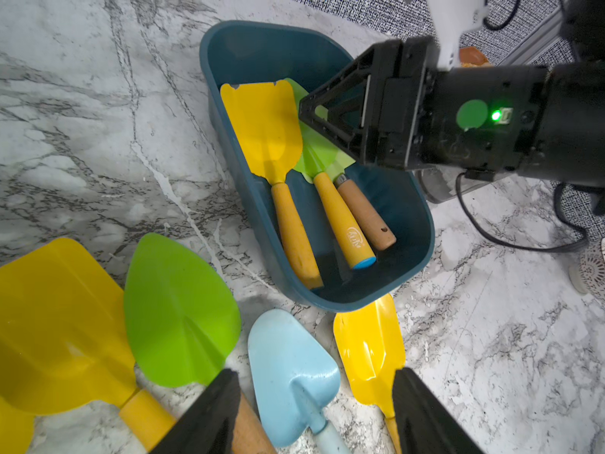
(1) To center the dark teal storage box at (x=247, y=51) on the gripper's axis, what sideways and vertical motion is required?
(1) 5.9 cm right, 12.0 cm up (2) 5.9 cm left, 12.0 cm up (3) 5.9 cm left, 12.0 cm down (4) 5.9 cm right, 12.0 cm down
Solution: 2
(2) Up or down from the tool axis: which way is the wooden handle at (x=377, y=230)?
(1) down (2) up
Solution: 1
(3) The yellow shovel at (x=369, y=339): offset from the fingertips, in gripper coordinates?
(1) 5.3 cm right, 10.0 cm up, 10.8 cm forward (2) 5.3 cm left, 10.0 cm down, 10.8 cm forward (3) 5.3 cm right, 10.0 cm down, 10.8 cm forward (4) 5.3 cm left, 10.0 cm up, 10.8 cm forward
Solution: 3
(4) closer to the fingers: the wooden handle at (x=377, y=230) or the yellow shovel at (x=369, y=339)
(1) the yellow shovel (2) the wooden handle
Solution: 1
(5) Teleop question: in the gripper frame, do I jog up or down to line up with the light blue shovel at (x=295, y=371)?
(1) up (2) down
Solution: 2
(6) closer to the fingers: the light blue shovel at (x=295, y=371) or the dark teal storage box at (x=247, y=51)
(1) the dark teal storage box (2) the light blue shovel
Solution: 2
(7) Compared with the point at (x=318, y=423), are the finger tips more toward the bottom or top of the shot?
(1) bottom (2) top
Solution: 2
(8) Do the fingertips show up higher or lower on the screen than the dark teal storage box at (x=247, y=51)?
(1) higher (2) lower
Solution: 2
